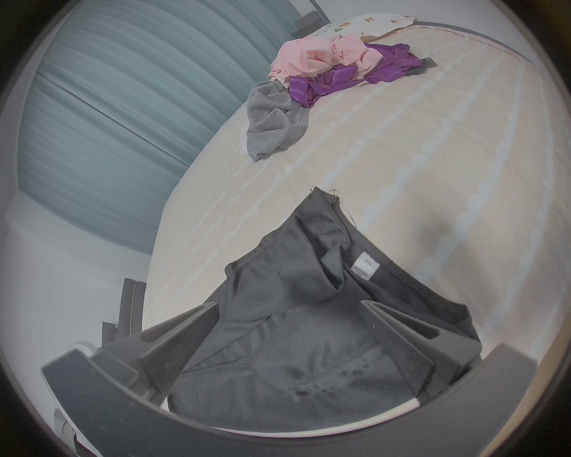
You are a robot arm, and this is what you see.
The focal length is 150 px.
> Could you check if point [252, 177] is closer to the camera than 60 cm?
Yes
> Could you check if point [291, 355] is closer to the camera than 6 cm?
No
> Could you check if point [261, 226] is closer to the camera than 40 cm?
Yes
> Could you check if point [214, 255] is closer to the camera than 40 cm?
Yes
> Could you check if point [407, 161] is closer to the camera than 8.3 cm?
No
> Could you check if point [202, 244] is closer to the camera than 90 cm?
Yes
